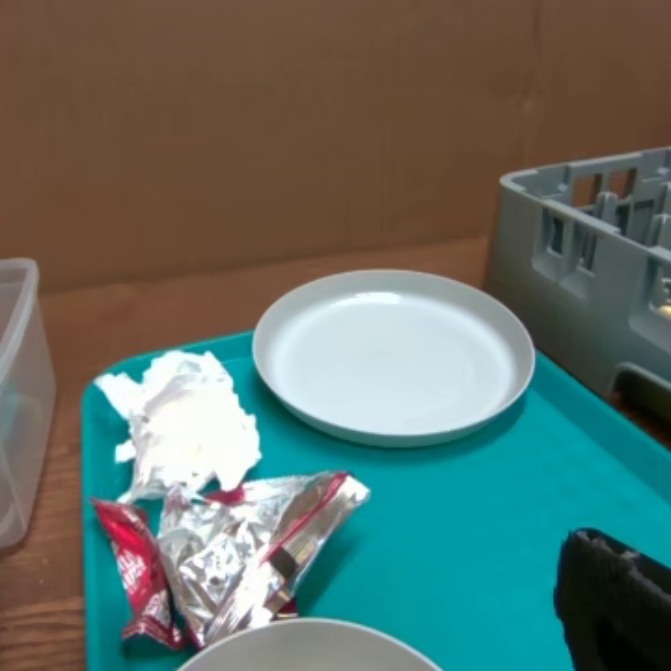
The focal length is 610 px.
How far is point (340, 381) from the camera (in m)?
0.42
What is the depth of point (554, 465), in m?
0.34
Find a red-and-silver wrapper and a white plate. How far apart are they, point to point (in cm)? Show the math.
Red-and-silver wrapper: pixel (243, 539), depth ≈ 27.4 cm
White plate: pixel (392, 353), depth ≈ 44.8 cm
Difference across the image ≈ 12.9 cm
Depth difference = 44.8 − 27.4 = 17.4 cm
Distance = √(difference across the image² + depth difference²) = √(12.9² + 17.4²) = 21.7 cm
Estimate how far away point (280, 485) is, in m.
0.32
